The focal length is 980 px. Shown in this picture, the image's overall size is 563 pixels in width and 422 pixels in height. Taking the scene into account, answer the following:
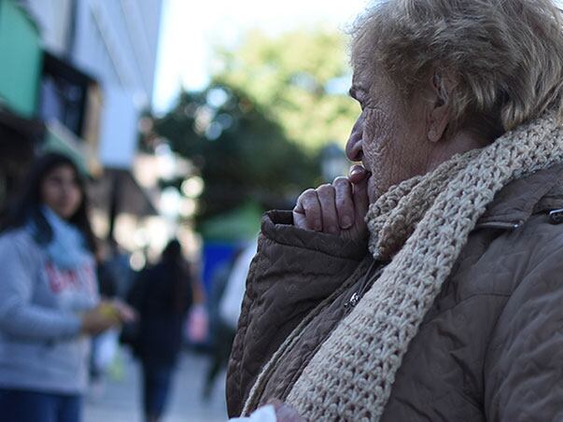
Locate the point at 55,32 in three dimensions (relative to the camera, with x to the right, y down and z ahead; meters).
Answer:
(-4.23, -3.35, 18.47)

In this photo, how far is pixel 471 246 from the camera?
176 cm

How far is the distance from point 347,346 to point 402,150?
1.44 ft

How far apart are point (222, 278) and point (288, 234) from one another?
10854 mm

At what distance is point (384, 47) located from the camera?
195 centimetres

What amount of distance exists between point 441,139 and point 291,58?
35.6m

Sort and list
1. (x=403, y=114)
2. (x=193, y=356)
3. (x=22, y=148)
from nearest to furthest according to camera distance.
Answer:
(x=403, y=114)
(x=22, y=148)
(x=193, y=356)

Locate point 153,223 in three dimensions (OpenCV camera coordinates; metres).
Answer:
(-7.86, 0.77, 60.43)

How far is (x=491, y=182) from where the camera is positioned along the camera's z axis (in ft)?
5.79

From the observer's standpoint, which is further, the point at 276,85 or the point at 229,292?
the point at 276,85

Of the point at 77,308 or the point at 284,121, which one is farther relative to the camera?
the point at 284,121

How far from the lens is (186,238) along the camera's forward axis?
45.7 metres

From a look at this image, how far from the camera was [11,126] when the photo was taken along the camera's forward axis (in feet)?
43.8

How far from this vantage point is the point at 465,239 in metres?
1.73

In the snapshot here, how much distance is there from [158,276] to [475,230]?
24.8ft

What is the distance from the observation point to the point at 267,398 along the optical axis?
204 centimetres

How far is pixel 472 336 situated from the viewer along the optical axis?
5.42 feet

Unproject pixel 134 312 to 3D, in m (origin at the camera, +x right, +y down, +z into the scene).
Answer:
(-1.35, 0.93, 9.07)

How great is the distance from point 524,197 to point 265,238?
0.74 meters

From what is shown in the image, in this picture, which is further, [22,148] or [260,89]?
[260,89]

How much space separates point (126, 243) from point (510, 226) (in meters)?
44.5

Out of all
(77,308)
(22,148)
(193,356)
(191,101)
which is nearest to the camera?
(77,308)

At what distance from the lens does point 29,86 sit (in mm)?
13352
